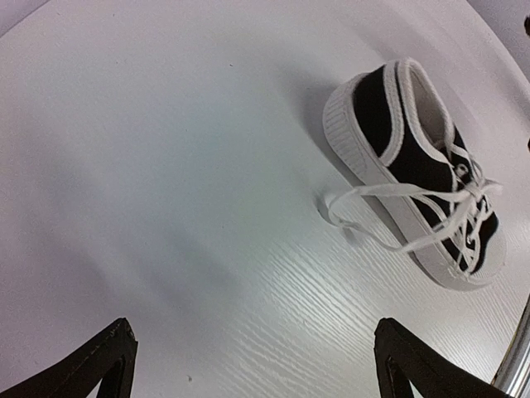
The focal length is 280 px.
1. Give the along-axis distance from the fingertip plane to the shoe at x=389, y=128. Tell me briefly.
12.8 centimetres or so.
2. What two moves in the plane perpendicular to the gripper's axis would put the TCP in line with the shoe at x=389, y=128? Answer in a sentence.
The gripper should go 9.7 centimetres to the right and 5.1 centimetres up.
